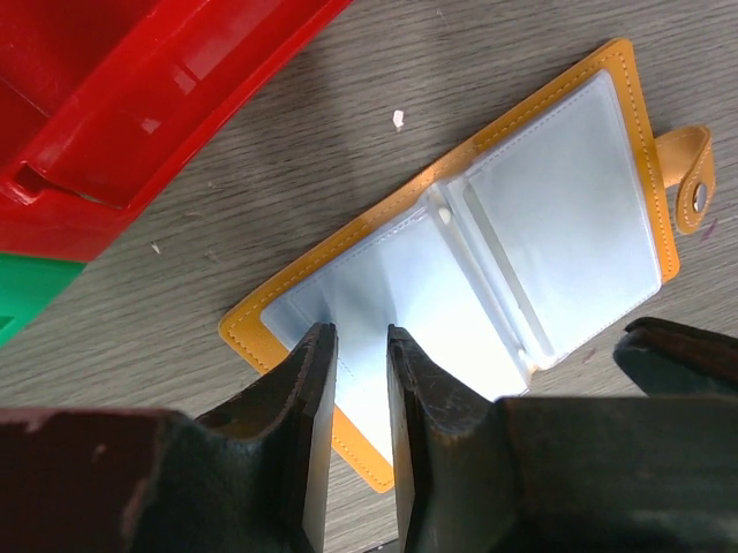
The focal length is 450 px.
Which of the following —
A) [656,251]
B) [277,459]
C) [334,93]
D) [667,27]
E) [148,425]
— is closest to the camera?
[148,425]

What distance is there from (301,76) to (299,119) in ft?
0.036

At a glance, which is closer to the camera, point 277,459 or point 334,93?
point 277,459

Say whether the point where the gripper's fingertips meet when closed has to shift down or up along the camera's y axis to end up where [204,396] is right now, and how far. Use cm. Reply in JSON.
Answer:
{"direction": "down", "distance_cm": 2.2}

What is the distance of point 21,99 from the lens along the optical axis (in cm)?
10.3

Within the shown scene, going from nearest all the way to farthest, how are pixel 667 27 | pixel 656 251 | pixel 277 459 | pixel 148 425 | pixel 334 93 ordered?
pixel 148 425 < pixel 277 459 < pixel 334 93 < pixel 667 27 < pixel 656 251

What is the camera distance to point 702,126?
156mm

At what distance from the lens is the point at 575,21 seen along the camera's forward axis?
0.137m

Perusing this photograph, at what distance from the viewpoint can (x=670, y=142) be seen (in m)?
0.159

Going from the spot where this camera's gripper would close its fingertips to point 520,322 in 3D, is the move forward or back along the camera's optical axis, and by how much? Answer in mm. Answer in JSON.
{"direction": "forward", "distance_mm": 23}

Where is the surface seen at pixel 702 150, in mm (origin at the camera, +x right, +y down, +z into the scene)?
(115, -45, 155)

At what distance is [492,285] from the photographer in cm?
16.1

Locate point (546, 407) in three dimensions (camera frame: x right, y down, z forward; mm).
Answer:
(13, 10, 34)

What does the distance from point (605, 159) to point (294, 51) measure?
0.115 m

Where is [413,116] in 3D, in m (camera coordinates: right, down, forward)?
(0.013, -0.049, 0.136)

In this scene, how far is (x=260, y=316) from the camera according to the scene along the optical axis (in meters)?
0.144

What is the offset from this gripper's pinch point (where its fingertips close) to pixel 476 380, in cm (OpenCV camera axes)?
(4.5, 2.2, 2.8)

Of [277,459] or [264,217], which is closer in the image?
[277,459]

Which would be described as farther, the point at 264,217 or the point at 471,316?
the point at 471,316

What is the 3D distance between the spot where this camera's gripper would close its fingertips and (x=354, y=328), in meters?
0.005

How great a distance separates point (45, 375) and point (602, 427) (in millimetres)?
156

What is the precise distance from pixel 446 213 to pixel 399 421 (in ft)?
0.248

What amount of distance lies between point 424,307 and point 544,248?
0.048m

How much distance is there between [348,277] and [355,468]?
85 mm

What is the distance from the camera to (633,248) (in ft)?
0.571

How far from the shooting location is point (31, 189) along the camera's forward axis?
0.074m

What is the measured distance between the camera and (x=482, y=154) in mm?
145
